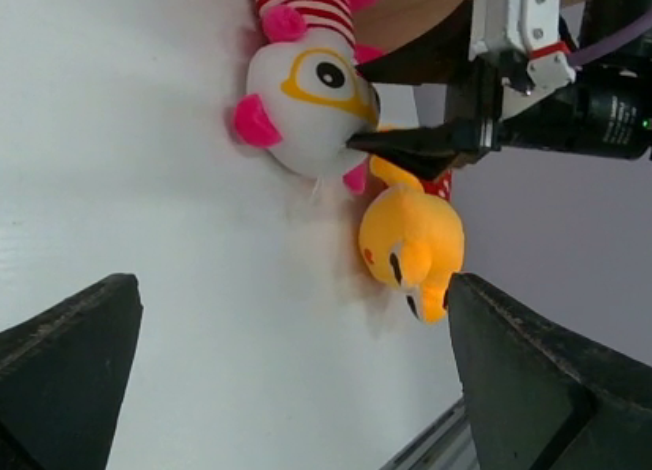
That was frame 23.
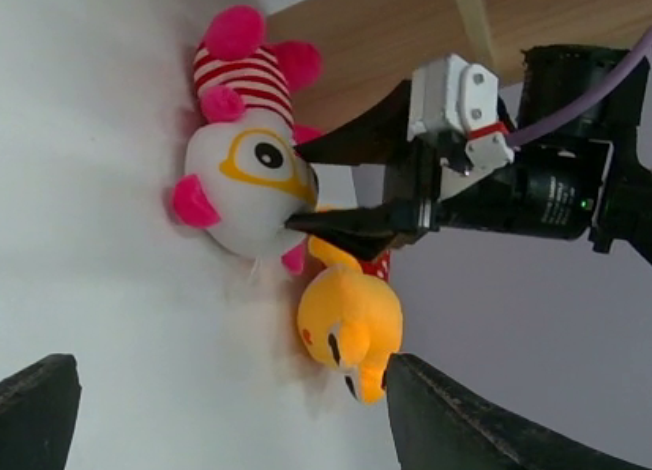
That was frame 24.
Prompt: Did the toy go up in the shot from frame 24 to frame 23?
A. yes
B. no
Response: A

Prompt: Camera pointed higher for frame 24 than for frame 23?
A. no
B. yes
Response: B

